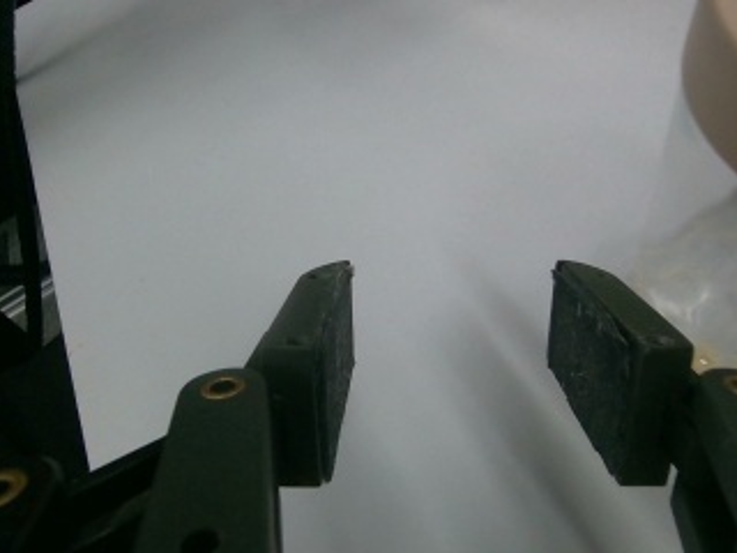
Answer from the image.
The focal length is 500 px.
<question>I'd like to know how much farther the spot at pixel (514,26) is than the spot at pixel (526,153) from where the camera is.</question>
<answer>3.9 cm</answer>
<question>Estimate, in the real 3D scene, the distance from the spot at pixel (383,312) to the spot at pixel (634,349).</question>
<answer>10.2 cm</answer>
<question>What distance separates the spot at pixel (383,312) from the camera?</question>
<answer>16.5 cm</answer>
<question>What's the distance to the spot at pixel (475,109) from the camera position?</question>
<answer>20.0 cm</answer>
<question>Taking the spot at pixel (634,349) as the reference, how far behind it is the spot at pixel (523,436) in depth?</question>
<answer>6.3 cm</answer>
